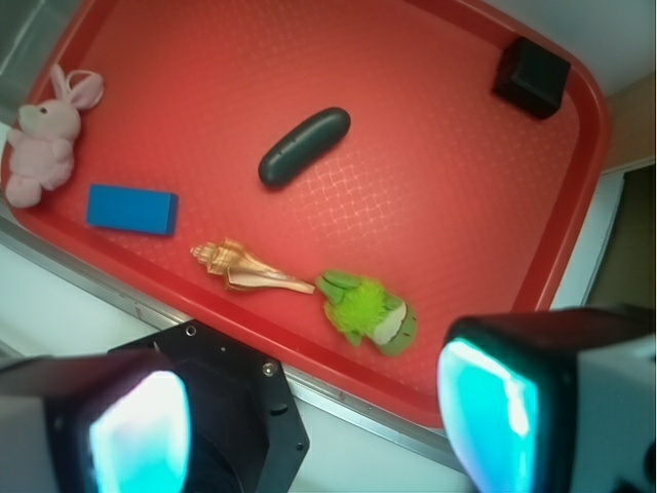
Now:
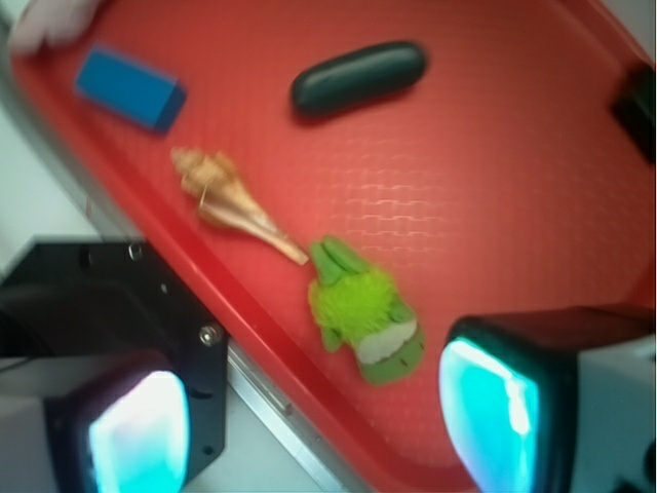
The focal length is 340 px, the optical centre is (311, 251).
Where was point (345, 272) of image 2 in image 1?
[346, 290]
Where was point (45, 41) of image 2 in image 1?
[44, 192]
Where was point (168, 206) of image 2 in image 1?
[199, 287]
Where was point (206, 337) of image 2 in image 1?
[268, 370]
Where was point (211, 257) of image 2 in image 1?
[246, 311]
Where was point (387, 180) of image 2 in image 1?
[349, 209]
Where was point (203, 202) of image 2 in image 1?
[230, 278]
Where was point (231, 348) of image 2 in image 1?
[286, 371]
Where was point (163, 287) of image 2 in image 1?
[223, 348]
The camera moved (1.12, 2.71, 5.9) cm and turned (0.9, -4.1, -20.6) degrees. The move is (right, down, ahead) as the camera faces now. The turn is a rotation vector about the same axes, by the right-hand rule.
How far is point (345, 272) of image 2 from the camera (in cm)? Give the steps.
Match in image 1: (346, 290)
Lens distortion: small
Without the rotation = (346, 290) rotated by (-0.9, 4.1, 20.6) degrees = (353, 310)
Shift in y = 310 - 272 = 38 px
Pixels from centre = 310 - 251 = 59 px
Depth = (focal length × move down - pixels from centre × move ahead) / shift = (340 × 2.71 - 59 × 5.9) / 38 = (921.4 - 348.1) / 38 = 573.3 / 38 = 15.1 cm
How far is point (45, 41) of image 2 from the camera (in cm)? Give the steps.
Match in image 1: (44, 192)
Lens distortion: too large to triangulate
Estimated depth ≈ 18.3 cm
